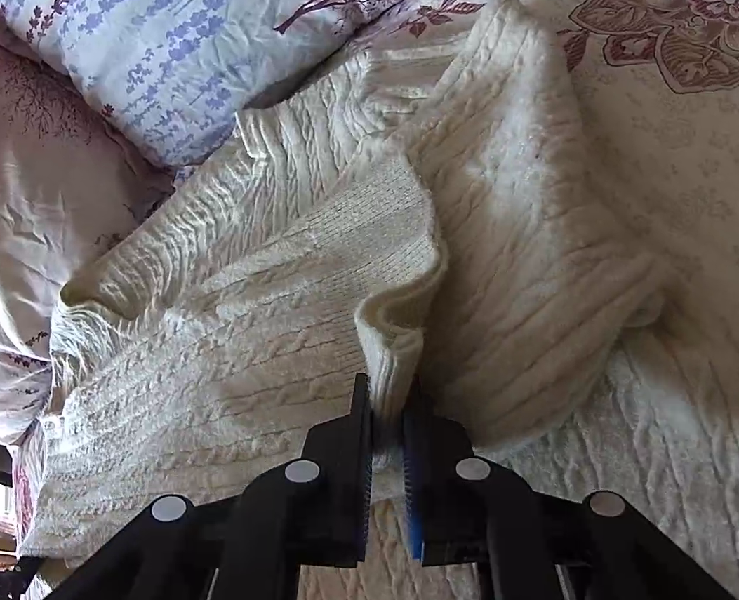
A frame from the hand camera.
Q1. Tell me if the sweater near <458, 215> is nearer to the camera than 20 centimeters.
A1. Yep

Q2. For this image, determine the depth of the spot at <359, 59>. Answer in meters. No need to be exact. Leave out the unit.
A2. 0.21

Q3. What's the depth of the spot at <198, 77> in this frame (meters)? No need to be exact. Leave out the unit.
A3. 0.22

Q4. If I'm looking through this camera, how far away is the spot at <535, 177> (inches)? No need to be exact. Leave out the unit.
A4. 4

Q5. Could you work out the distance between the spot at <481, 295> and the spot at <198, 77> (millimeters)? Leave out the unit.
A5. 218

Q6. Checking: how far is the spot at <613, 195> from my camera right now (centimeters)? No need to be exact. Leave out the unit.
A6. 11

